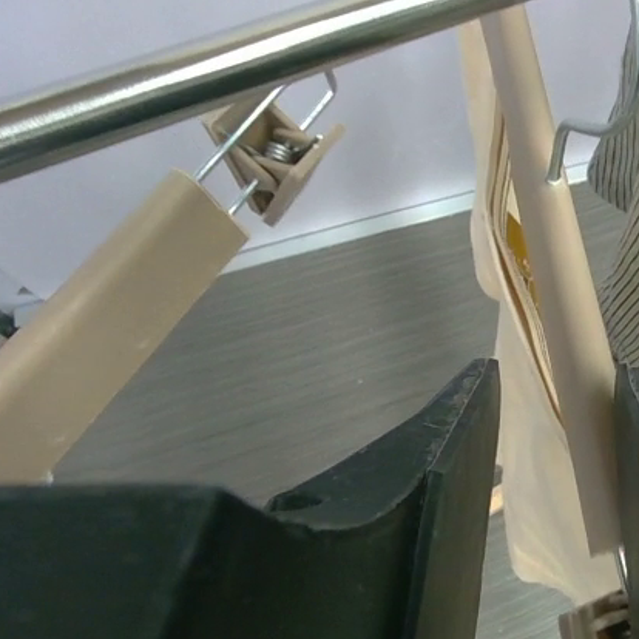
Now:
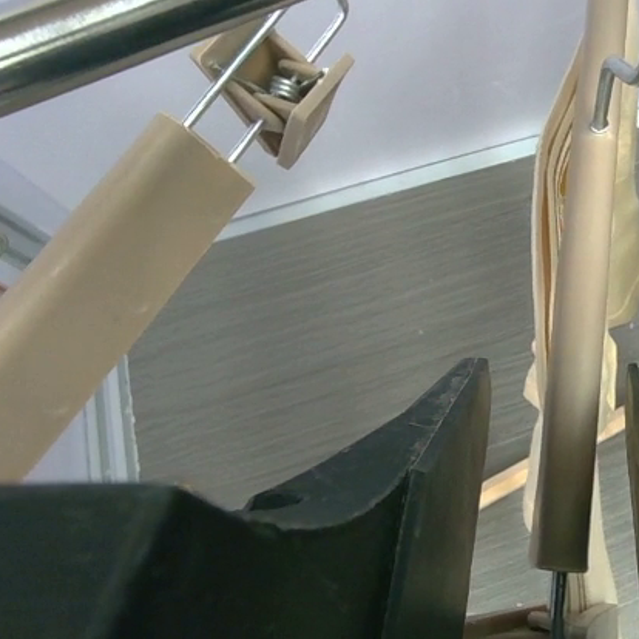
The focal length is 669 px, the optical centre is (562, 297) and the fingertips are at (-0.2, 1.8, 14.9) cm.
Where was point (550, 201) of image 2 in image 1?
[500, 245]
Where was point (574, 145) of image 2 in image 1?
[529, 195]
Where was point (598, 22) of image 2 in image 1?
[528, 97]
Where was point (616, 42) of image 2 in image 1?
[545, 112]
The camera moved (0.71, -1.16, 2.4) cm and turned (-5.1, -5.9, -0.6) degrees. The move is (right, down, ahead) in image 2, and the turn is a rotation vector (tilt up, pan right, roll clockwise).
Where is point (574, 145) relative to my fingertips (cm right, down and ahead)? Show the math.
Match in image 1: (529, 195)
Lens distortion: small
With the camera's turn undone = (529, 195) rotated by (5.1, 5.9, 0.6) degrees = (599, 133)
Shift in x = 599 − 574 = 25 px
Pixels from centre = 599 − 562 = 37 px
Depth = (focal length × move right − pixels from centre × move ahead) ÷ shift = (669 × 0.71 − 37 × 2.4) ÷ 25 = (474.99 − 88.8) ÷ 25 = 386.19 ÷ 25 = 15.4 cm
Right of the camera = (x − centre x) × depth ÷ focal length = (574 − 562) × 15.4 ÷ 669 = 0.3 cm
Down from the camera = (y − centre y) × depth ÷ focal length = (145 − 297) × 15.4 ÷ 669 = -3.5 cm
From the fingertips = (right, down, depth) − fingertips = (0.3, -3.5, 15.4) − (-0.2, 1.8, 14.9) = (0.5, -5.3, 0.5) cm
Would the fingertips close on that exact spot? no
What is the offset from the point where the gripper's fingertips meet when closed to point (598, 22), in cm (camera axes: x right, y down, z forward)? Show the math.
Match in image 1: (528, 97)
Lens distortion: small
With the camera's turn undone = (528, 97) rotated by (5.1, 5.9, 0.6) degrees = (599, 30)
Shift in y = 30 − 22 = 8 px, too small to triangulate
Depth by eye ≈ 16.3 cm
Right of the camera = (x − centre x) × depth ÷ focal length = (598 − 562) × 16.3 ÷ 669 = 0.9 cm
Down from the camera = (y − centre y) × depth ÷ focal length = (22 − 297) × 16.3 ÷ 669 = -6.7 cm
From the fingertips = (right, down, depth) − fingertips = (0.9, -6.7, 16.3) − (-0.2, 1.8, 14.9) = (1.1, -8.5, 1.4) cm
Would the fingertips close on that exact spot? no
